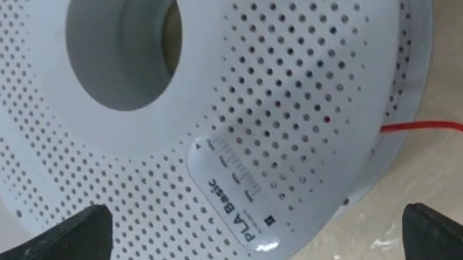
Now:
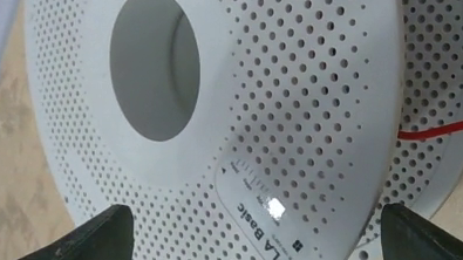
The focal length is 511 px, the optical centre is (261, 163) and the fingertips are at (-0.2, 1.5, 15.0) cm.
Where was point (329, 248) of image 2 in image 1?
[302, 225]
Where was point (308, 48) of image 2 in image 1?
[307, 45]
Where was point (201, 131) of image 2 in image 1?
[175, 106]
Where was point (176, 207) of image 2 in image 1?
[135, 178]
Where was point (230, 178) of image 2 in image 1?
[204, 154]
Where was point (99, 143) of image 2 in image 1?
[40, 104]
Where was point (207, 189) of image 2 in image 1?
[176, 162]
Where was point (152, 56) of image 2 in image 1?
[106, 19]
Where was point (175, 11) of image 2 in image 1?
out of view
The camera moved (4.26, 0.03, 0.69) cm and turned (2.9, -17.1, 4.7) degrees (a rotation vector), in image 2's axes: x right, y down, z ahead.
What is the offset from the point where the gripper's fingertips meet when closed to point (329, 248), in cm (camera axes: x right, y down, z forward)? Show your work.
Same point in image 1: (302, 225)
Lens distortion: small
Without the rotation = (302, 225) rotated by (-2.9, 17.1, -4.7) degrees = (472, 247)
Parallax in x = 472 - 329 = 143 px
Pixels from centre = 472 - 261 = 211 px
Depth = (focal length * move right - pixels from centre * move ahead) / parallax = (511 * 4.26 - 211 * 0.69) / 143 = (2176.86 - 145.59) / 143 = 2031.27 / 143 = 14.2 cm
Right of the camera = (x - centre x) * depth / focal length = (329 - 261) * 14.2 / 511 = 1.9 cm
Down from the camera = (y - centre y) * depth / focal length = (248 - 163) * 14.2 / 511 = 2.4 cm
From the fingertips = (right, down, depth) - fingertips = (1.9, 2.4, 14.2) - (-0.2, 1.5, 15.0) = (2.1, 0.9, -0.8) cm
Between the fingers? maybe
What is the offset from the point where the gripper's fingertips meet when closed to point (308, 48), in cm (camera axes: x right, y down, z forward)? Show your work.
Same point in image 1: (307, 45)
Lens distortion: small
Without the rotation = (307, 45) rotated by (-2.9, 17.1, -4.7) degrees = (459, 54)
Parallax in x = 459 - 308 = 151 px
Pixels from centre = 459 - 261 = 198 px
Depth = (focal length * move right - pixels from centre * move ahead) / parallax = (511 * 4.26 - 198 * 0.69) / 151 = (2176.86 - 136.62) / 151 = 2040.24 / 151 = 13.5 cm
Right of the camera = (x - centre x) * depth / focal length = (308 - 261) * 13.5 / 511 = 1.2 cm
Down from the camera = (y - centre y) * depth / focal length = (48 - 163) * 13.5 / 511 = -3.0 cm
From the fingertips = (right, down, depth) - fingertips = (1.2, -3.0, 13.5) - (-0.2, 1.5, 15.0) = (1.4, -4.5, -1.5) cm
Between the fingers? no
